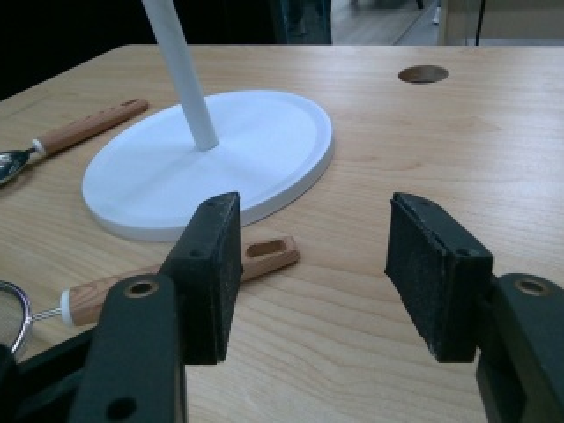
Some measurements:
1. Is the distance from the camera to the surface at x=466, y=251 greater than the distance to the surface at x=242, y=318? (Y/N)
N
2. Estimate the distance between the camera and the surface at x=378, y=163.
28.3 centimetres
3. Let me check the distance from the surface at x=432, y=177 to the surface at x=378, y=163.
4.1 centimetres
4. For this image, determine the depth of the surface at x=381, y=194.
25.5 centimetres
5. Estimate the real-world distance between the surface at x=497, y=284 and the surface at x=466, y=251.
0.8 centimetres
